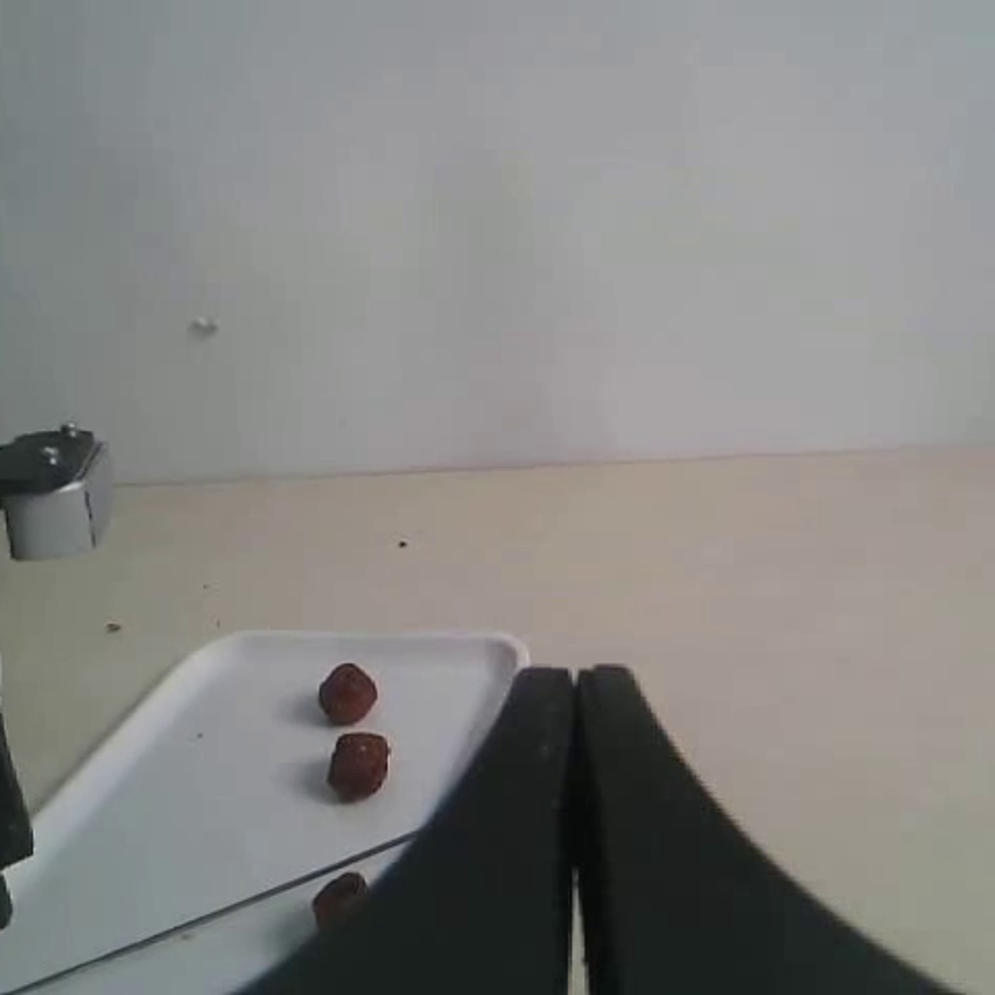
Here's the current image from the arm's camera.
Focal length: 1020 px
How far must you still advance to be level with the tray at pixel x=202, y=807?
Answer: To be level with the tray, the gripper must still advance 248 millimetres.
Relative to where the hand is now, is the tray left or right?
Answer: In the photo, the tray is found to the left of the gripper.
